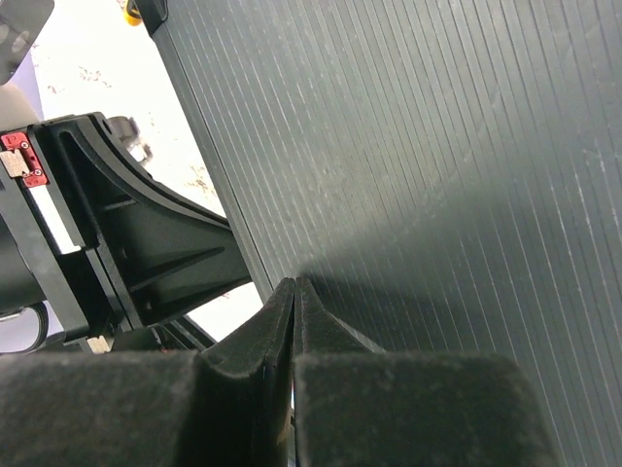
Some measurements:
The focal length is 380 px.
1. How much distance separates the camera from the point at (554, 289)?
85 mm
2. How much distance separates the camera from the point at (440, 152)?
90 mm
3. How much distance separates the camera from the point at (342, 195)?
114 mm
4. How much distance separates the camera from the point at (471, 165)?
87 mm
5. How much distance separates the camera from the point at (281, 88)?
114 mm
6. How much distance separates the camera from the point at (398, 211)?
104 mm
